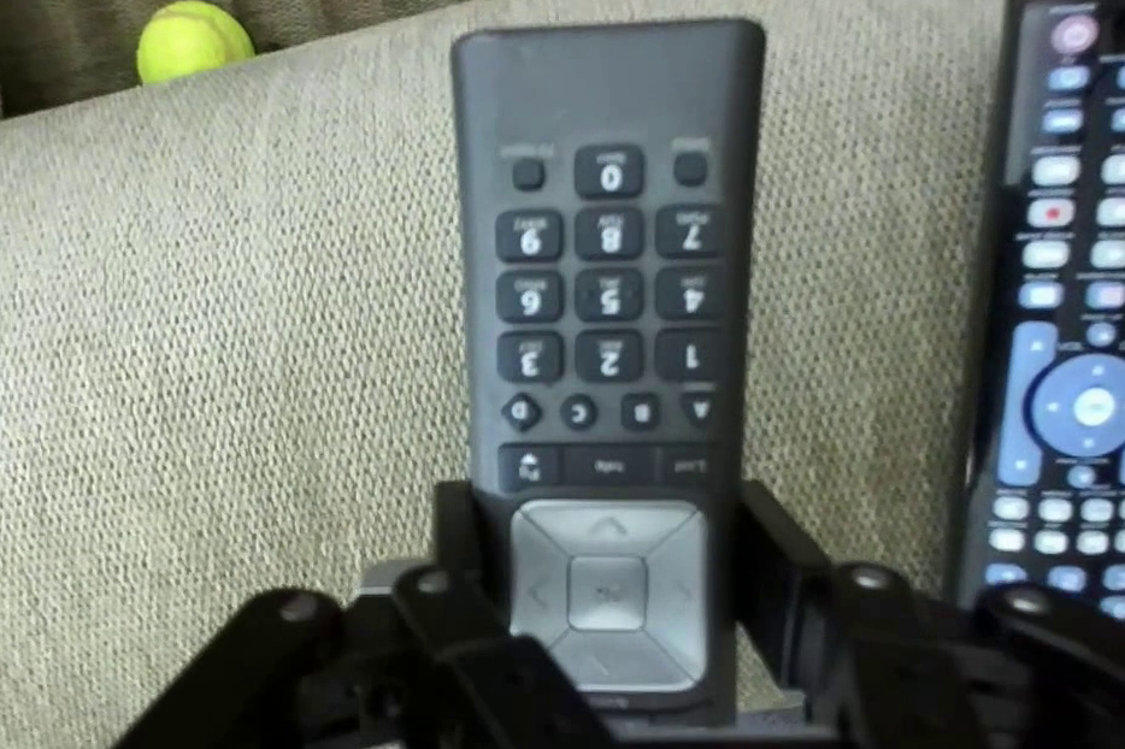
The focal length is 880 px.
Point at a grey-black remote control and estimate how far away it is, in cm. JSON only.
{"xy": [607, 308], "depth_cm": 14.5}
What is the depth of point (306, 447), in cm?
26.1
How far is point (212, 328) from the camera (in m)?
0.264
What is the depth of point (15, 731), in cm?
30.0
